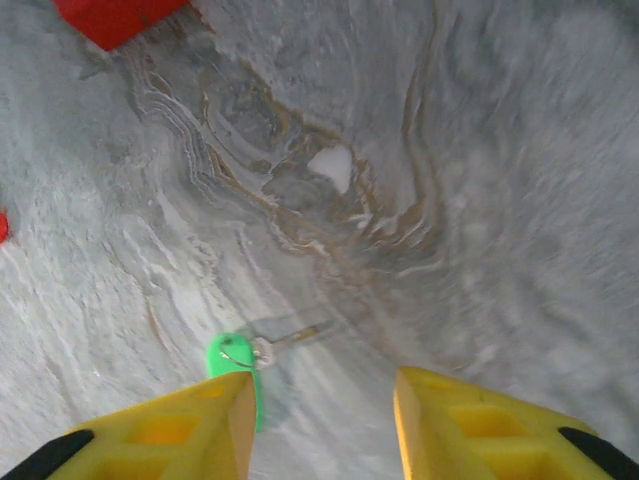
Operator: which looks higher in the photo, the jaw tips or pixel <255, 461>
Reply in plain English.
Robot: In the photo, the jaw tips appear higher than pixel <255, 461>.
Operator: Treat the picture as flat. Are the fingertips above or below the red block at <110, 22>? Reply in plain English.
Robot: In the picture, the fingertips are below the red block at <110, 22>.
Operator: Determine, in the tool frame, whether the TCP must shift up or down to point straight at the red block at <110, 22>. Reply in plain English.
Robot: In the gripper frame, the vertical direction toward the red block at <110, 22> is up.
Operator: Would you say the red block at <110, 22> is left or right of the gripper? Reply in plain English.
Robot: Relative to my fingers, the red block at <110, 22> is on my left.
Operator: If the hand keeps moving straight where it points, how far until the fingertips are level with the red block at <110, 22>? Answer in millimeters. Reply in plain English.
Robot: To be level with the red block at <110, 22>, the gripper must still advance 132 millimeters.
